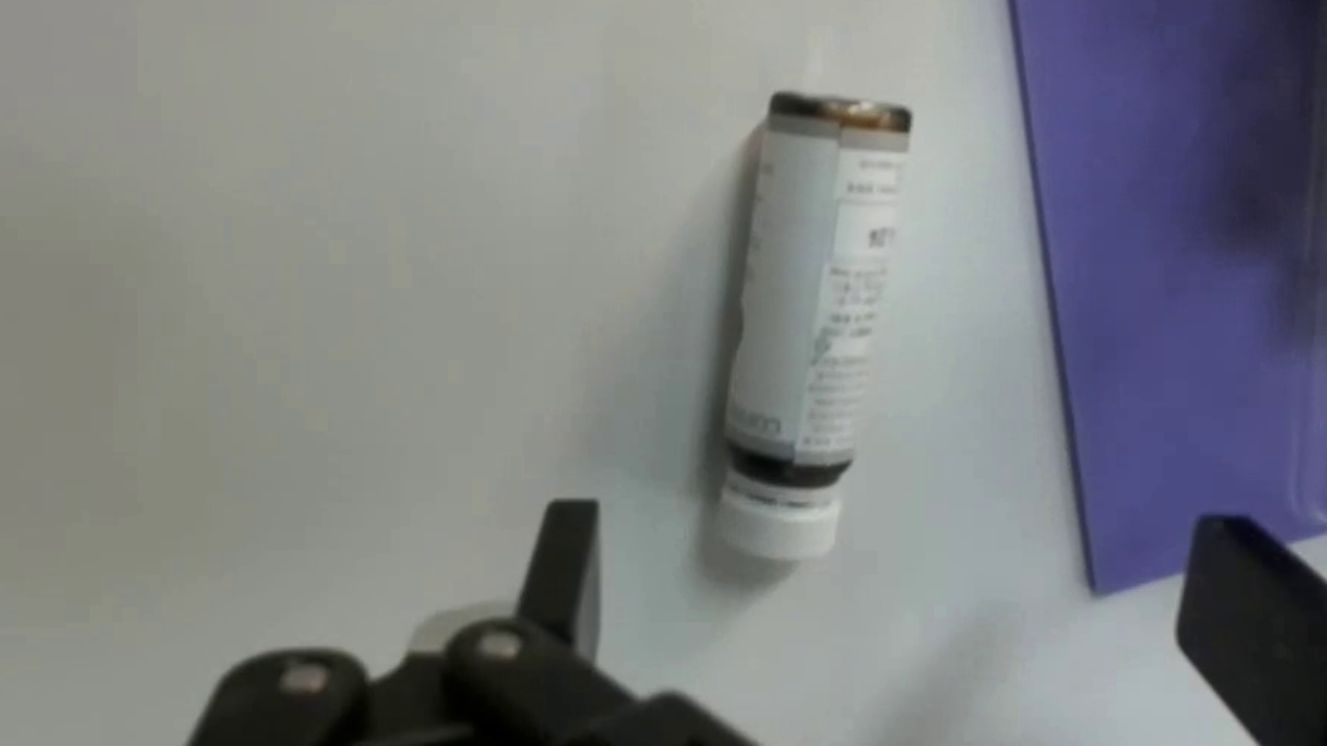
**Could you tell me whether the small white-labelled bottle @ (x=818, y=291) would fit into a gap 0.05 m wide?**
Yes.

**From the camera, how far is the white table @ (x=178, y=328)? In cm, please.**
The depth is 18.8 cm.

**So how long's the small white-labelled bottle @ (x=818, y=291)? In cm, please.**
Roughly 7.9 cm at its longest.

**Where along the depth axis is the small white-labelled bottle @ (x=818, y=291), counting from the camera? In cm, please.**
17.6 cm or so.

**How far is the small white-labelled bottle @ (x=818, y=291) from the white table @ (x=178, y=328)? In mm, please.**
Just about 109 mm.

